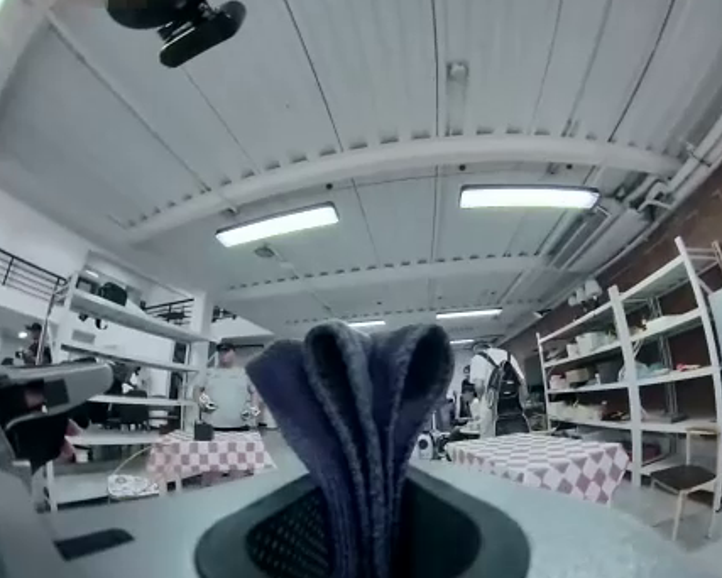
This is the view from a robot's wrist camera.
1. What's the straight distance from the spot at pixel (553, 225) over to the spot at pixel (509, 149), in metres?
1.567 m
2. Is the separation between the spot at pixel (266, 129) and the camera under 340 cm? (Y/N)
Y
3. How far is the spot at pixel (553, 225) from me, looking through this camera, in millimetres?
2625 mm
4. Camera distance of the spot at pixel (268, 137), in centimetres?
177.0 cm
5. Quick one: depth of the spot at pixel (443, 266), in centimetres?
355.3 cm
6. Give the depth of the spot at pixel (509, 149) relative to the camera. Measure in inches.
65.1 in
